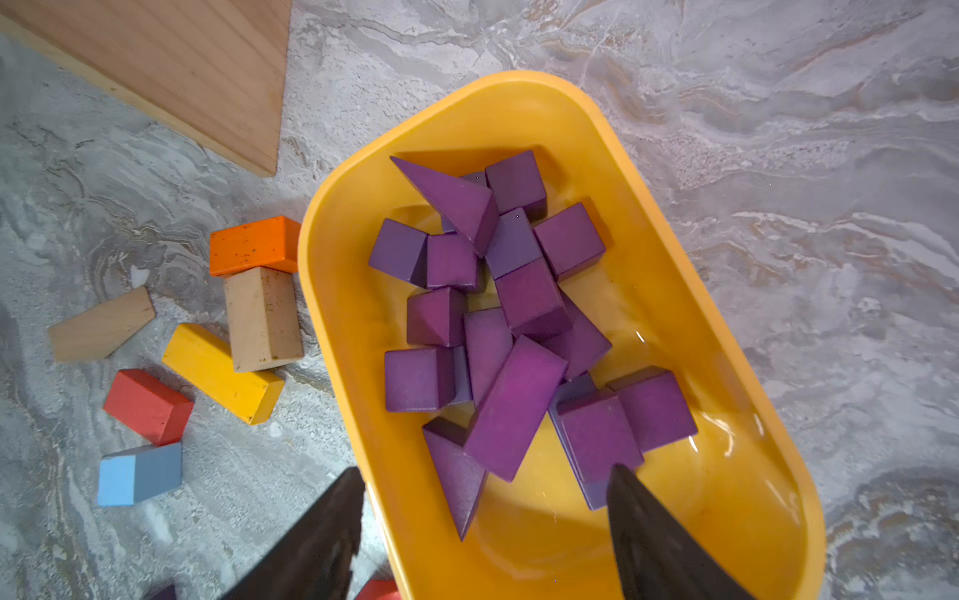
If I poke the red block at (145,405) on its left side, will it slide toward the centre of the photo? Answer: yes
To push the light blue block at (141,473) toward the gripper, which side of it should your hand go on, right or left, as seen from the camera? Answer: left
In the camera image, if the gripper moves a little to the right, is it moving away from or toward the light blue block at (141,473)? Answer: away from
